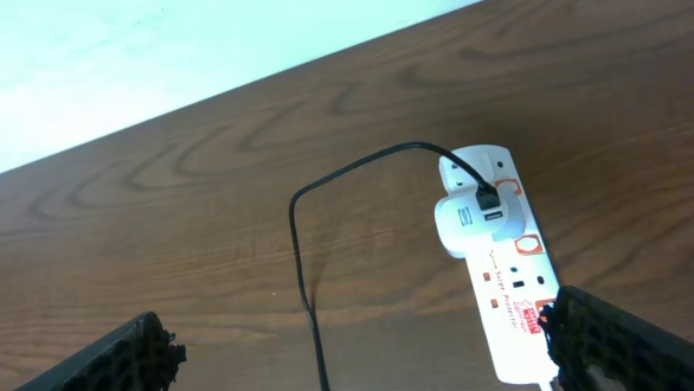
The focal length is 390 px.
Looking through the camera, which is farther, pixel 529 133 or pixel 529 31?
pixel 529 31

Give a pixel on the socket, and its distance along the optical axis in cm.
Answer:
(516, 301), 31.1 cm

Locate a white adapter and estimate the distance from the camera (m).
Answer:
[463,222], 0.315 m

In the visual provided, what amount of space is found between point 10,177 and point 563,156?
843mm

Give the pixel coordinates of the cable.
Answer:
(310, 308)

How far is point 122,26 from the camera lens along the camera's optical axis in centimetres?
44.9

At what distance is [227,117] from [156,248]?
196 millimetres

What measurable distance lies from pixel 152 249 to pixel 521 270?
42.7cm

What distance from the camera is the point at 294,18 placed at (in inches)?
18.71

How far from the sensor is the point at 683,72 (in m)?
0.358

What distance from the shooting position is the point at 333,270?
1.299 ft

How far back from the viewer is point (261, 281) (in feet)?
1.369

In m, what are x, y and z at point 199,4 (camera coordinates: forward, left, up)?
(0.443, 0.172, 0.223)

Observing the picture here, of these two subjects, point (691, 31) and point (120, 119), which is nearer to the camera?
point (691, 31)

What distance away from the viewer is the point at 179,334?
0.425m

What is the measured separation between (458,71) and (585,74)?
0.126 meters

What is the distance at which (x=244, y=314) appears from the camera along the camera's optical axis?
1.339 ft

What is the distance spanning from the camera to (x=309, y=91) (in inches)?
19.75

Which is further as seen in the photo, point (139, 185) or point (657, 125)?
point (139, 185)

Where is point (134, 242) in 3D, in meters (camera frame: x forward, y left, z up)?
(0.500, 0.279, -0.061)
